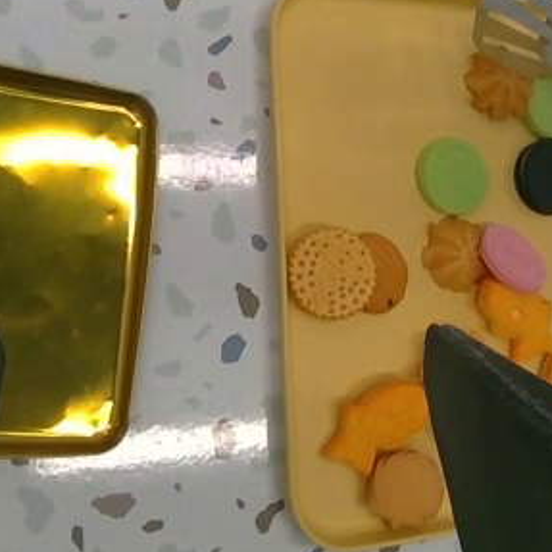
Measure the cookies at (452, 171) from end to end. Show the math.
Real span ~ 4.5 cm
Opposite edges: (452, 137), (452, 214)
Apparent span = 214 - 137 = 77 px
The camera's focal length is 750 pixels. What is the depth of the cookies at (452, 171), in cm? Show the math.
Depth = focal length * real span / apparent span = 750 * 4.5 / 77 = 43.8 cm
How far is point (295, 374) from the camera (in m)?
0.392
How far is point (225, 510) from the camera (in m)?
0.377
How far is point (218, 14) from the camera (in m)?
0.400
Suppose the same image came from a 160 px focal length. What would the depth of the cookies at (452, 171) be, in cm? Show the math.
Depth = focal length * real span / apparent span = 160 * 4.5 / 77 = 9.4 cm
